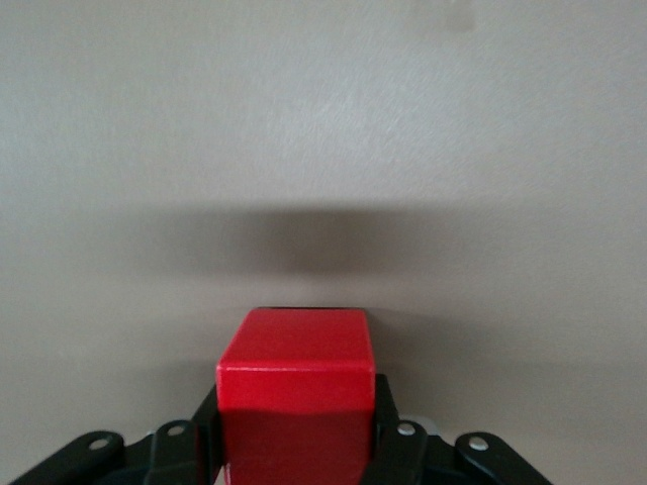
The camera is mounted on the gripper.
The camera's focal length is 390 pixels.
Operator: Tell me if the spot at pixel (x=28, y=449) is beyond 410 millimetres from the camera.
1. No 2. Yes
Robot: 1. No
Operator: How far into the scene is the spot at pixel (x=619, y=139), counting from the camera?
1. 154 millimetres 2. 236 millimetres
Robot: 1. 154 millimetres
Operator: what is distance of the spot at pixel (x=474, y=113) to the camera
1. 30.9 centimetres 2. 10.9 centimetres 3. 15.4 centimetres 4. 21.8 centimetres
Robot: 3. 15.4 centimetres
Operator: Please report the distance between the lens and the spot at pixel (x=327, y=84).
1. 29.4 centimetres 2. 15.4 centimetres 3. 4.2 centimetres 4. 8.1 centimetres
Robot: 2. 15.4 centimetres
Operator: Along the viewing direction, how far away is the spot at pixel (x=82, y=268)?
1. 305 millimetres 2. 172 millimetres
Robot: 2. 172 millimetres
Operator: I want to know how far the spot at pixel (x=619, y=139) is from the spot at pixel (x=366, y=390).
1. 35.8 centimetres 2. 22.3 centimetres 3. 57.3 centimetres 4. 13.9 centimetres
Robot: 4. 13.9 centimetres
